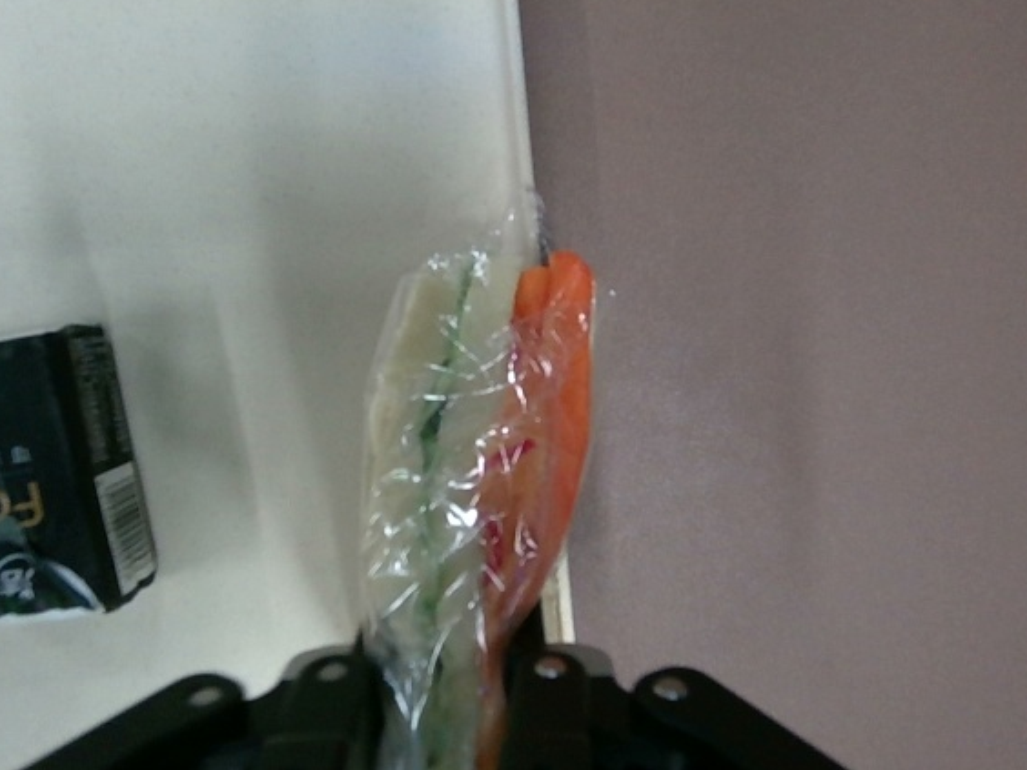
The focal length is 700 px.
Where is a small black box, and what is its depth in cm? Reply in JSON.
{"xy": [33, 519], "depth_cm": 16.8}
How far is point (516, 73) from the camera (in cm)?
18.9
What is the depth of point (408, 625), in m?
0.131
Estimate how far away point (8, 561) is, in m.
0.169
